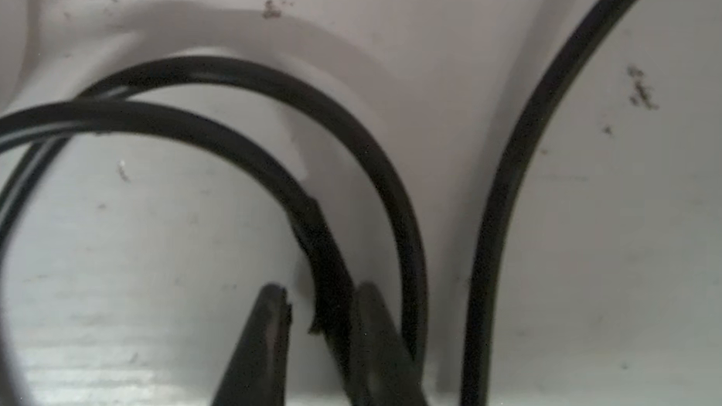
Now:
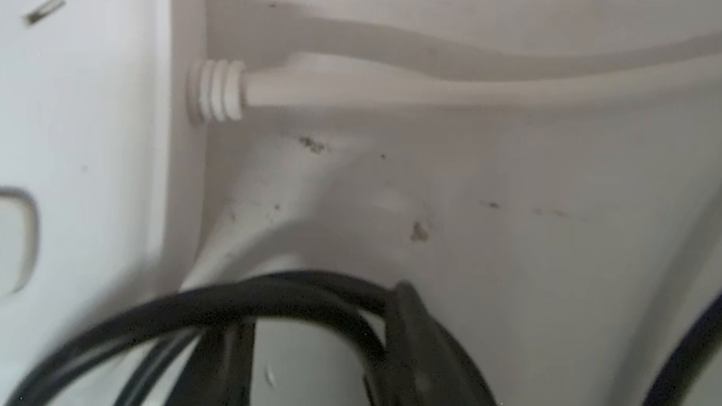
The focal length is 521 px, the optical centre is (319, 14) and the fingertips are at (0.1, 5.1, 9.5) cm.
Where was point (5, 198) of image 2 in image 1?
out of view
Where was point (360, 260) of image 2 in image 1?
[210, 45]
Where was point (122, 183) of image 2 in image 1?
out of view
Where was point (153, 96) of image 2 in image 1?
out of view
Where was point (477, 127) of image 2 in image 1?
out of view
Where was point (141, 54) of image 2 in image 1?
out of view
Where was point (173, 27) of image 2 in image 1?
out of view
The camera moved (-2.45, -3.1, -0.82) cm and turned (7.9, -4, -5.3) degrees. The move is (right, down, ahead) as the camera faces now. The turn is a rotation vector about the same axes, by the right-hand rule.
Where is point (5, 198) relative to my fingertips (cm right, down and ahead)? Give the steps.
Same point in image 1: out of view, so can't triangulate
Depth ~ 8.7 cm
Right of the camera ~ -5.3 cm
Down from the camera ~ 2.9 cm
Offset = (right, down, depth) - fingertips = (-5.3, 2.9, 8.7) - (0.1, 5.1, 9.5) = (-5.4, -2.2, -0.8) cm
Between the fingers? no
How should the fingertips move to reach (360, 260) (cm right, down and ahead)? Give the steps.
Same point in image 1: (210, 45)
Lens distortion: small, but non-square pixels can throw off triangulation
Depth ~ 11.3 cm
Right of the camera ~ 0.9 cm
Down from the camera ~ 5.0 cm
Offset = (right, down, depth) - fingertips = (0.9, 5.0, 11.3) - (0.1, 5.1, 9.5) = (0.8, -0.1, 1.8) cm
Between the fingers? no
